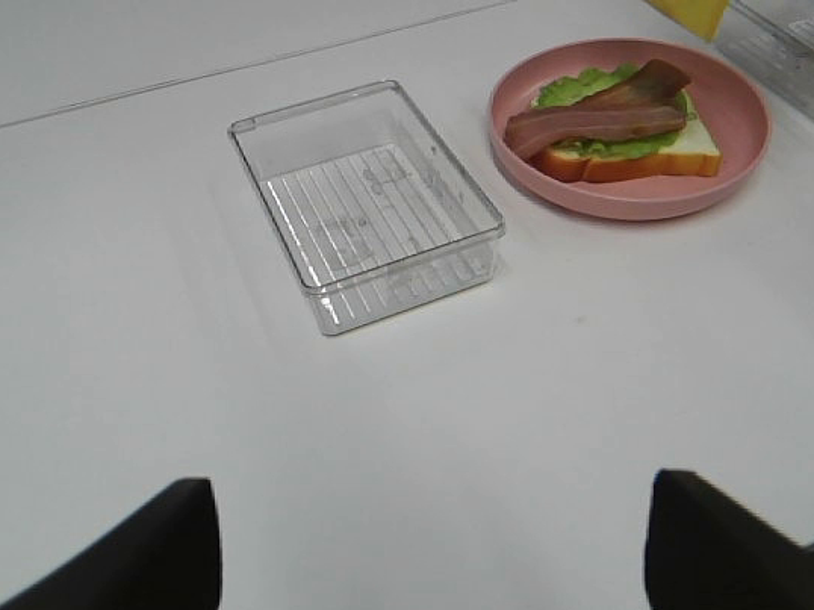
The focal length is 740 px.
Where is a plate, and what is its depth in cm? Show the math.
Location: (730, 105)
Endpoints: (491, 122), (769, 135)
Size in pixels = sqrt((769 - 491)**2 + (135 - 122)**2) = 278 px
Real size ~ 20.4 cm
Depth = focal length * real size / size in pixels = 740 * 20.4 / 278 = 54.3 cm
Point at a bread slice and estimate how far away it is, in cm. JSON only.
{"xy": [693, 155], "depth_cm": 54.3}
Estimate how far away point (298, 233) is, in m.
0.538
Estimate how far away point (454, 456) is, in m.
0.413
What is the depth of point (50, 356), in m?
0.470
